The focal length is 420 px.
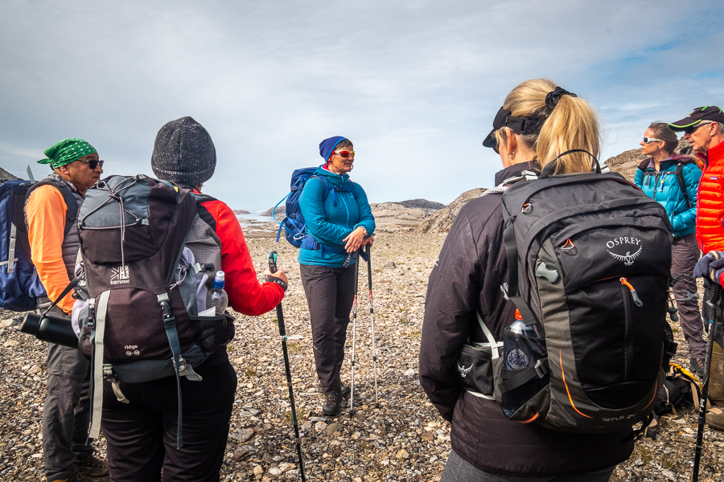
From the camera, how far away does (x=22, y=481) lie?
4250 mm

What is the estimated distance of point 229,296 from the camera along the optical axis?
2725mm

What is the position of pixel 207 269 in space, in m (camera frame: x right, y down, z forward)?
(-0.87, 0.16, 2.37)

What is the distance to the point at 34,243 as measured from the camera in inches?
140

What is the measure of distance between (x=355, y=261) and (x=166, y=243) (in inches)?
140

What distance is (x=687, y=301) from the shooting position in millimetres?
6141

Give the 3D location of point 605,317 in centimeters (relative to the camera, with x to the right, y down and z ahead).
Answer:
(101, 32, 173)

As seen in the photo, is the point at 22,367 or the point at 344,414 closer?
the point at 344,414

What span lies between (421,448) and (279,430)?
1733 mm

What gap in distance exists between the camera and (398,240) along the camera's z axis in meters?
28.1

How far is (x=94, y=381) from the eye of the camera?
85.8 inches

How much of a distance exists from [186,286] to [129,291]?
0.27m

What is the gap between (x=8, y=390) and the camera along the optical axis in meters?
6.32

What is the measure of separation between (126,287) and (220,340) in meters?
0.58

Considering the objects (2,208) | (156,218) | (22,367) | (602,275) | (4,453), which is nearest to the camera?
(602,275)

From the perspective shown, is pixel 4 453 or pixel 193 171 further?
pixel 4 453

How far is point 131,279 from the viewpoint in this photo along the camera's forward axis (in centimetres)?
215

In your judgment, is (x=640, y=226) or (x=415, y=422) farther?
(x=415, y=422)

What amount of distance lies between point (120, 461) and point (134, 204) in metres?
1.58

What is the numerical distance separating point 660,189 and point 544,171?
6.20m

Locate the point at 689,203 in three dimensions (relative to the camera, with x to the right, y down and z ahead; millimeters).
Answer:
(5077, -581, 6500)

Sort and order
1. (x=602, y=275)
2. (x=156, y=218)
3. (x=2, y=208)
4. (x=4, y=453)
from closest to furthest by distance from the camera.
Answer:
(x=602, y=275), (x=156, y=218), (x=2, y=208), (x=4, y=453)

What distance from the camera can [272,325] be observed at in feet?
31.3
